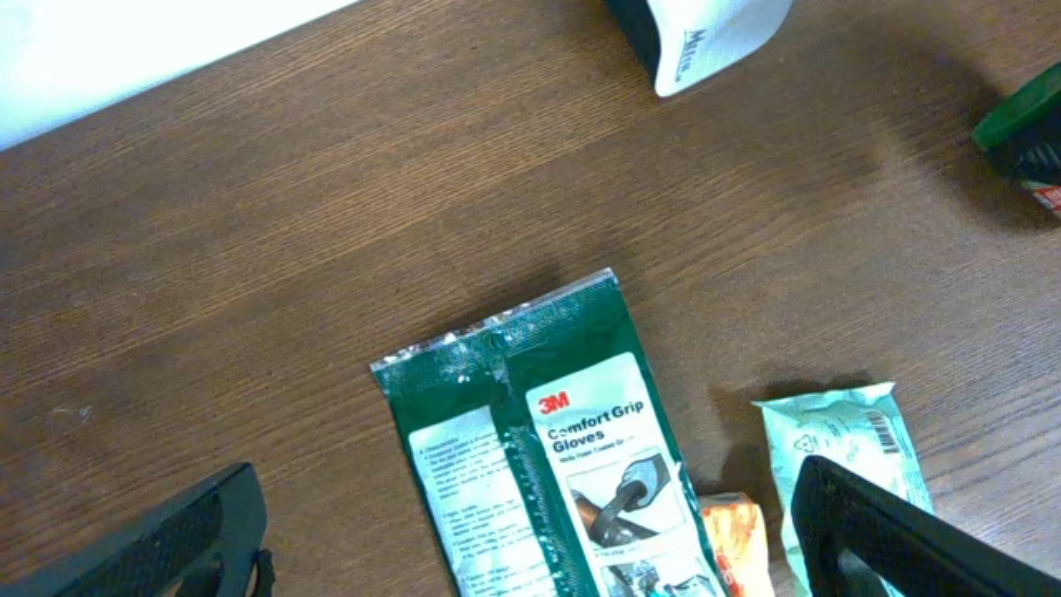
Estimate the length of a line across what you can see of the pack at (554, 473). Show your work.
Actual span ≈ 13.2 cm
Opposite edges: (433, 520), (670, 429)
Span in pixels = √((670 − 433)² + (520 − 429)²) = 254 px
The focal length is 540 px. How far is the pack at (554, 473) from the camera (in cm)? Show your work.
Distance from the camera = focal length × actual span / span in pixels = 540 × 13.2 / 254 = 28.1 cm
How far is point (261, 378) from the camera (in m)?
0.305
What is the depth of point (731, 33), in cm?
29.7
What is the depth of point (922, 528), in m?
0.067
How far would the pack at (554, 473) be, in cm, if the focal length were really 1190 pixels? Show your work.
Distance from the camera = focal length × actual span / span in pixels = 1190 × 13.2 / 254 = 61.8 cm
